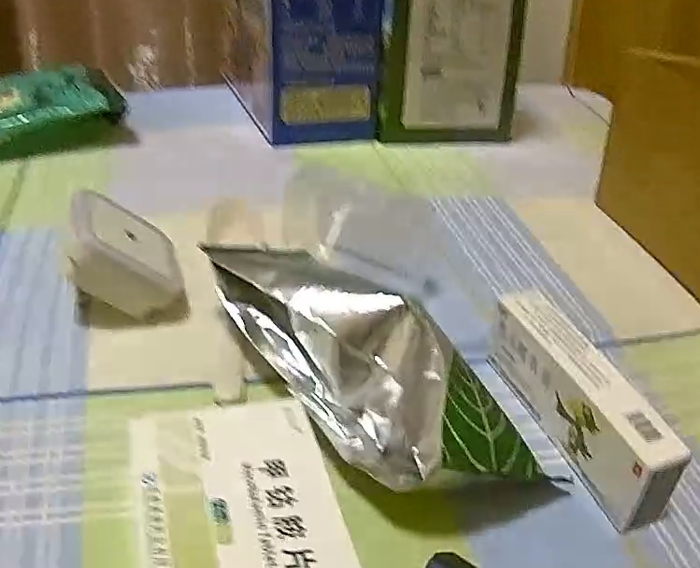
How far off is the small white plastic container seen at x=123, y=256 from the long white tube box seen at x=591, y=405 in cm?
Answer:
~22.7 centimeters.
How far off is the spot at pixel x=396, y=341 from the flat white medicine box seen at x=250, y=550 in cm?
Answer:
~11.3 centimeters.
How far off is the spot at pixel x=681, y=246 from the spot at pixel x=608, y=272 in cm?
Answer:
~5.9 centimeters.
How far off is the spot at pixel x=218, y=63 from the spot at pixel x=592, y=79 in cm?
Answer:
~88.9 centimeters.
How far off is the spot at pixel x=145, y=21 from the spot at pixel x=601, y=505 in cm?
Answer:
~138.3 centimeters.
